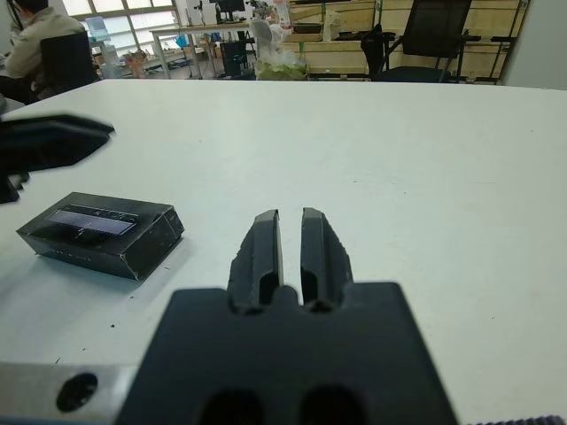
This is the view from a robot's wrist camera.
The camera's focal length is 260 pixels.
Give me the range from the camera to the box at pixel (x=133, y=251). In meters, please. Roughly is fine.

approx. 0.18 meters

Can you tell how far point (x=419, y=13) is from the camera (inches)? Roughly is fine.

approx. 75 inches

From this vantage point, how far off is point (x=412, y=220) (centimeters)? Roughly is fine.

approx. 21 centimeters

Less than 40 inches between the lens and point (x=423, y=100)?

yes

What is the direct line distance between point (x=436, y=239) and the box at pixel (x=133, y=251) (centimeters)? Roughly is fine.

approx. 21 centimeters

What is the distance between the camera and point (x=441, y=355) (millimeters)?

approx. 130 millimeters

